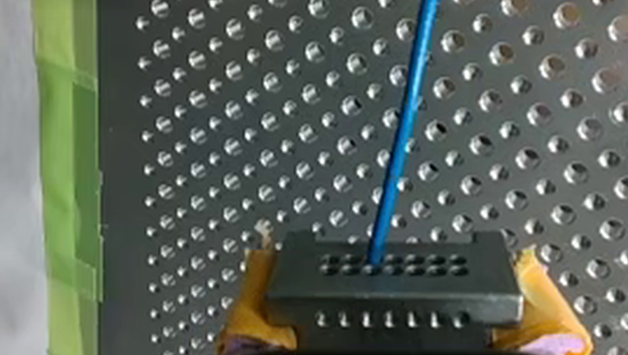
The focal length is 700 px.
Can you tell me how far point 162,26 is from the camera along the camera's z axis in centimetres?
33.9

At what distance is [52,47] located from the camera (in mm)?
377

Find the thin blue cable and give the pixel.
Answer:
[414, 75]

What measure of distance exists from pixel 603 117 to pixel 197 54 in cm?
18.7

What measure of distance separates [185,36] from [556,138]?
0.176 meters

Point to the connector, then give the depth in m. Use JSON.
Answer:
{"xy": [395, 279], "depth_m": 0.117}

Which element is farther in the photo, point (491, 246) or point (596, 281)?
point (596, 281)

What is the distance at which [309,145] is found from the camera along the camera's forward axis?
33.0cm

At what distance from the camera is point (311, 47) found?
30.9 cm

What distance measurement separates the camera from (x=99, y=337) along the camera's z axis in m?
0.474

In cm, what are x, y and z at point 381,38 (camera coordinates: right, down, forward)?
(2.8, -5.8, 29.0)

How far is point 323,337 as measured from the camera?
12.0 cm

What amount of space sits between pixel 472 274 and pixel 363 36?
19.2 cm

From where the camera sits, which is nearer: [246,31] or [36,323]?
[246,31]

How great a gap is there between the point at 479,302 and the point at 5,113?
37.5cm

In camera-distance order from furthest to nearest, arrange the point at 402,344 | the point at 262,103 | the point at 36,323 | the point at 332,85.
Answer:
the point at 36,323, the point at 262,103, the point at 332,85, the point at 402,344

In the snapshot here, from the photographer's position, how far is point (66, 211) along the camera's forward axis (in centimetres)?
43.1

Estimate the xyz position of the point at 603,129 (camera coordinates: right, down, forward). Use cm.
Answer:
(11.2, -1.9, 26.3)

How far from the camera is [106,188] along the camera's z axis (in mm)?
407
